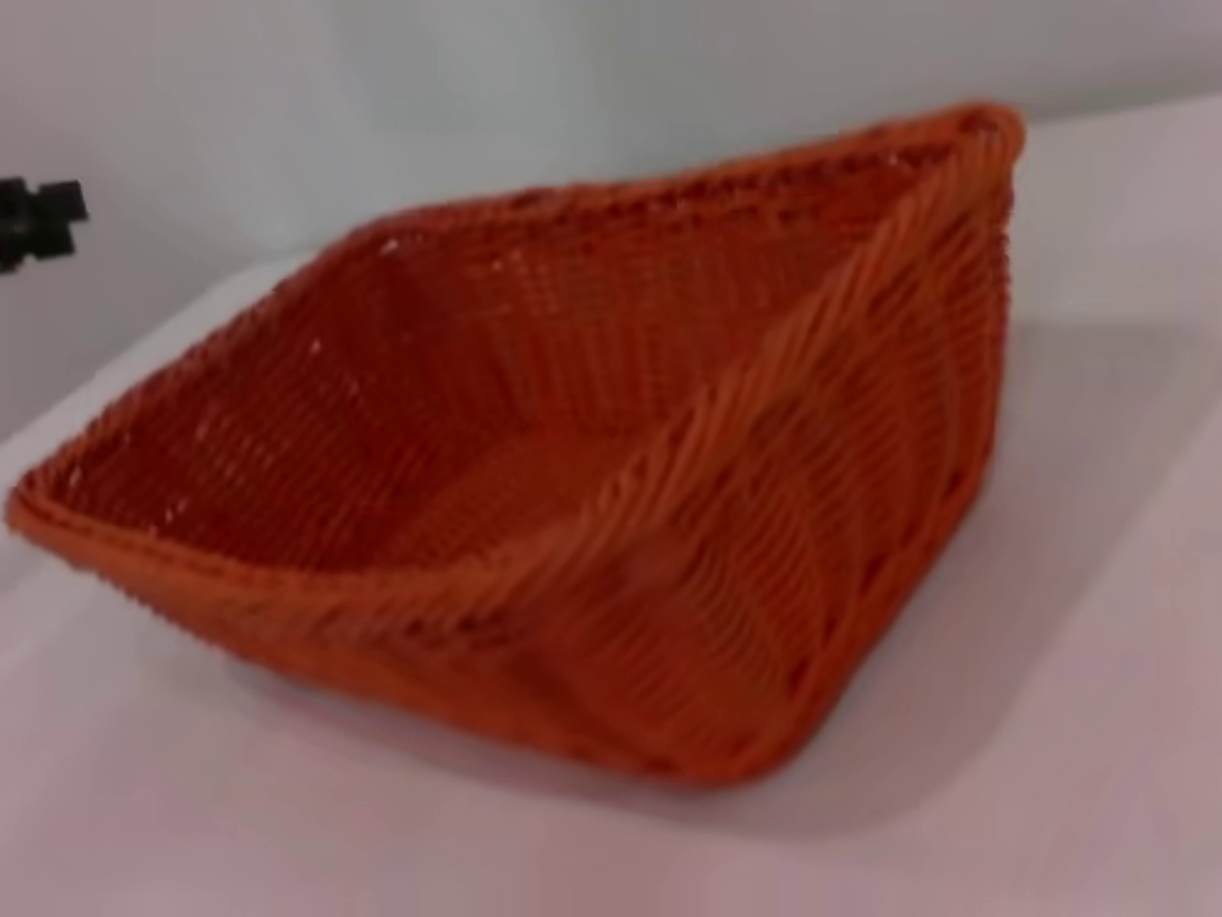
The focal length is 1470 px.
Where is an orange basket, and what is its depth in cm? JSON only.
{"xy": [565, 470], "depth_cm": 48.5}
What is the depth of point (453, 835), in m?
0.351
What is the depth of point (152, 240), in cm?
104.8
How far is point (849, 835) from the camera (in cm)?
29.8
